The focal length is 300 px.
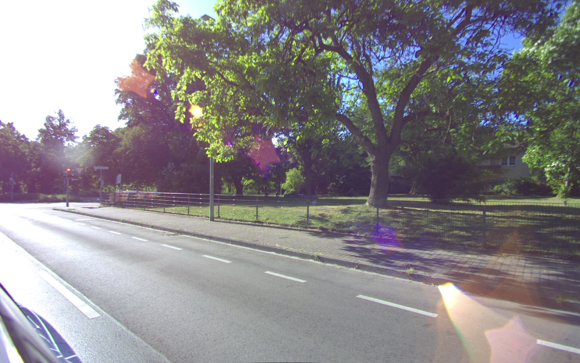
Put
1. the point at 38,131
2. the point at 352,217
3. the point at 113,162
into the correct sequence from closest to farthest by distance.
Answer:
1. the point at 352,217
2. the point at 113,162
3. the point at 38,131

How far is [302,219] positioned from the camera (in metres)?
11.6

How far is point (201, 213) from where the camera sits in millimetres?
15881

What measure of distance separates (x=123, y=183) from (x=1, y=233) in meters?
19.5

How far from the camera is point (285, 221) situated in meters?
11.8

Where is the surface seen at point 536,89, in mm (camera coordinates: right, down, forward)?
(5467, -1921, 6557)

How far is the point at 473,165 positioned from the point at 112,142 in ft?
87.9

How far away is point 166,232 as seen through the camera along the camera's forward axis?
36.3 ft

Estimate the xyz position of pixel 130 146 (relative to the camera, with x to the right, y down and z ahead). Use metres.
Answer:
(-12.54, -2.67, 24.36)

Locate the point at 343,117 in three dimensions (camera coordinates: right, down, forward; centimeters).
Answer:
(162, -170, 844)

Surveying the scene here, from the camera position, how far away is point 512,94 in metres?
6.62

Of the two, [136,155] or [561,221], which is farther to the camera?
[136,155]

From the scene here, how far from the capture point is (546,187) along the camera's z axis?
3391cm

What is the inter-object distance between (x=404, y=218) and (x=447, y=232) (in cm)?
189

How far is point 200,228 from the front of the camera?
1137 cm

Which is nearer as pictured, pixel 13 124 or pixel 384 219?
pixel 384 219

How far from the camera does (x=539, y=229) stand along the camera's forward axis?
7.60 m

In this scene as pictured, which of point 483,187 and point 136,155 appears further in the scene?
point 136,155

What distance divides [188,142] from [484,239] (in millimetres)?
21190

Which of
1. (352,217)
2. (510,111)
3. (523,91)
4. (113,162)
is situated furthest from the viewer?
(113,162)

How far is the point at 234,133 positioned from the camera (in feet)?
40.9

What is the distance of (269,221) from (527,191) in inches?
1459

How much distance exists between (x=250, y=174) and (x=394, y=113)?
13.0 metres
